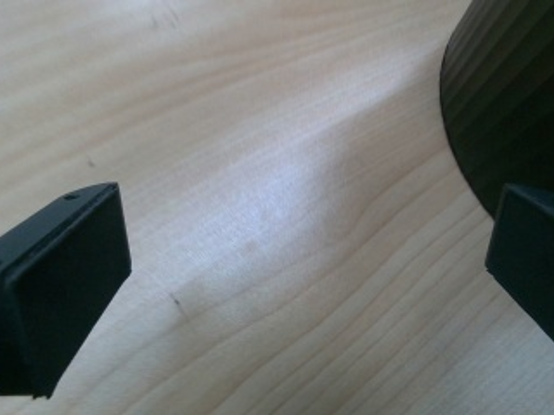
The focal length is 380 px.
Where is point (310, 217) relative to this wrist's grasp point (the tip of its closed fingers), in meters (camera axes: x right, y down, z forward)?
(0.007, 0.009, 0.054)

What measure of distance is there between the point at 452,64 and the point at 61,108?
18.3 cm

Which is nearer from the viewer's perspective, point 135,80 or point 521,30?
point 521,30

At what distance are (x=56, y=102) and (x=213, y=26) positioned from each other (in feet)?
0.274

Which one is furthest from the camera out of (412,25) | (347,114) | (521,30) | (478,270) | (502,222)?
(412,25)

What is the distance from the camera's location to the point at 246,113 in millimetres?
176

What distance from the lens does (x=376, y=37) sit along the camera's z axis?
19.7cm

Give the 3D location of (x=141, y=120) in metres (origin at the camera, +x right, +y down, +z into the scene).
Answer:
(-0.061, -0.040, 0.171)

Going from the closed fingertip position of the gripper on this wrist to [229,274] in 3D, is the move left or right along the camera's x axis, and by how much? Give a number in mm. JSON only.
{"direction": "left", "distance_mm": 27}

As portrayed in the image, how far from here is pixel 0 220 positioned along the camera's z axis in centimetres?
15.2

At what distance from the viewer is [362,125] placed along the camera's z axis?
0.178 meters

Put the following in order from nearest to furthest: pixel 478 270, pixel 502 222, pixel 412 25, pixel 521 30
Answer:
1. pixel 502 222
2. pixel 521 30
3. pixel 478 270
4. pixel 412 25

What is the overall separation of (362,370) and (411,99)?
0.129m

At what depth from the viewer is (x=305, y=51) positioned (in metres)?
0.190

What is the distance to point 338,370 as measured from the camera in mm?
143

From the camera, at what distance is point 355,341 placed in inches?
5.78

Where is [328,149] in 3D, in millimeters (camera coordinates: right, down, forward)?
(24, -27, 173)

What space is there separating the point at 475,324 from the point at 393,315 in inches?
1.36

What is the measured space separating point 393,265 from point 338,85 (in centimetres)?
9.1

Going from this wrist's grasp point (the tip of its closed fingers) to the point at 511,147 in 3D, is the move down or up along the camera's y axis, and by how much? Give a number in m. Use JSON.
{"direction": "up", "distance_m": 0.019}

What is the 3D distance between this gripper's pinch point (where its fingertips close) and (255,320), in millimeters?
65

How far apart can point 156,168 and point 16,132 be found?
0.063 meters

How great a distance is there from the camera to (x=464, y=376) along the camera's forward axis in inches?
5.71

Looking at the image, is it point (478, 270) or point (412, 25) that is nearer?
point (478, 270)

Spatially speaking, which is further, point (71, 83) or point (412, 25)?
point (412, 25)

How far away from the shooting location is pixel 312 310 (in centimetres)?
14.9

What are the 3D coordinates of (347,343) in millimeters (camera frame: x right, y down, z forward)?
(28, 53, 146)
